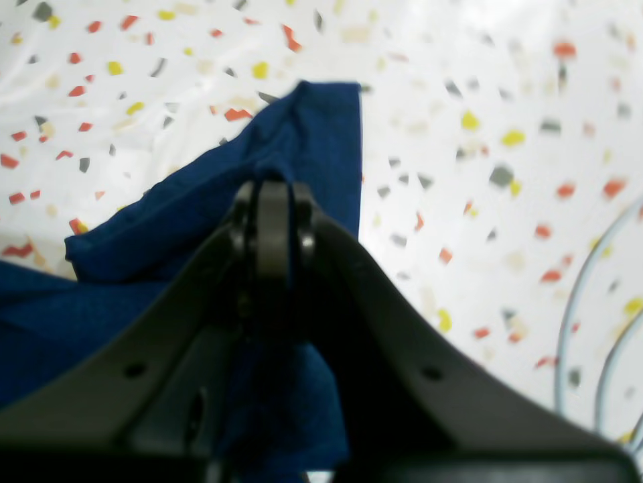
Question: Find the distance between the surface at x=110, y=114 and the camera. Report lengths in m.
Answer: 0.221 m.

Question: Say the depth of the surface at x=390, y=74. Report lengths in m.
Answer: 0.226 m.

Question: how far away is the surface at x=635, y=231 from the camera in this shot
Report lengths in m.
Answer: 0.217 m.

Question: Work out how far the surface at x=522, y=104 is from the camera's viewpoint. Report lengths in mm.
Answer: 225 mm.

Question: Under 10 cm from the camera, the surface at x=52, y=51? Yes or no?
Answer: No.

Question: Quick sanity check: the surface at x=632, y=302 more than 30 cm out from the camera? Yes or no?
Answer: No.

